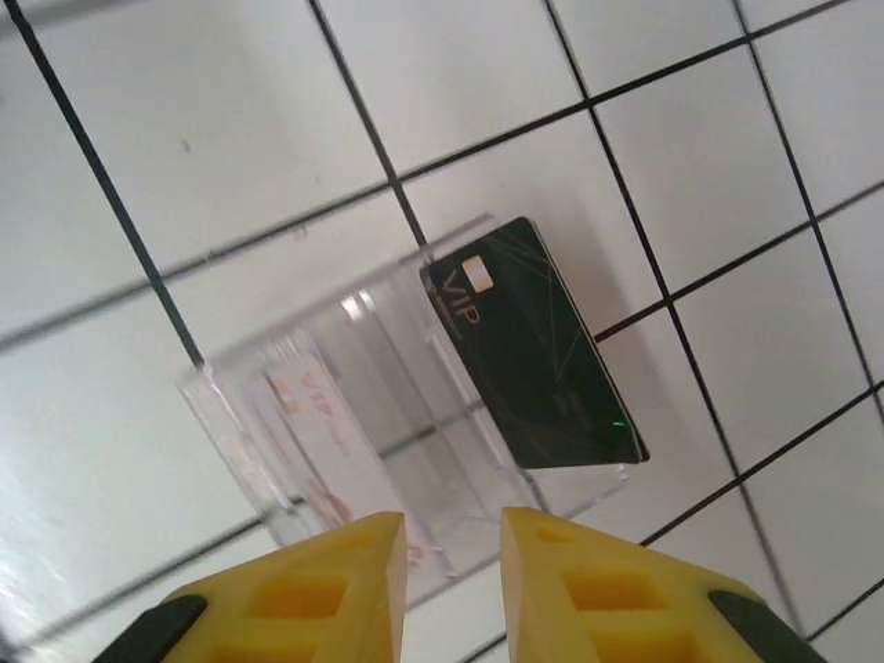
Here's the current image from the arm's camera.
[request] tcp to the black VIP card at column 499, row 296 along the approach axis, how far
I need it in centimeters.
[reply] 9.7 centimeters
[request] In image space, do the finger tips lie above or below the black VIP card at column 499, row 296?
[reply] below
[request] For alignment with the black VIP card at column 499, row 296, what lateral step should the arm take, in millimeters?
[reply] right: 16 millimeters
